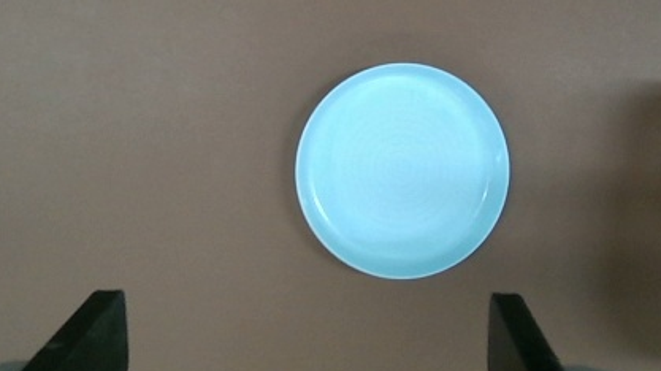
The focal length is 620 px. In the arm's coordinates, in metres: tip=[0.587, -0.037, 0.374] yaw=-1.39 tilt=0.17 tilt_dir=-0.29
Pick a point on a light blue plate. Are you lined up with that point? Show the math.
Light blue plate: at (401, 167)
Going straight down, the gripper lands at: (302, 197)
Error right in the image ≈ 0.088 m
Error up in the image ≈ 0.022 m
Image right, in the arm's axes = (cos(yaw), sin(yaw)) = (cos(-1.39), sin(-1.39)) = (0.180, -0.984)
Image up, in the arm's axes = (-sin(yaw), cos(yaw)) = (0.984, 0.180)
Move = error right × image right + error up × image up = 0.088 × (0.180, -0.984) + 0.022 × (0.984, 0.180) = (0.037, -0.083) m
New position = tip + move = (0.587, -0.037) + (0.037, -0.083) = (0.624, -0.120) m
Length of the move = √(0.037² + (-0.083)²) = 0.091 m
Lined up (within 0.02 m)? 0.091 ≥ 0.02, so no
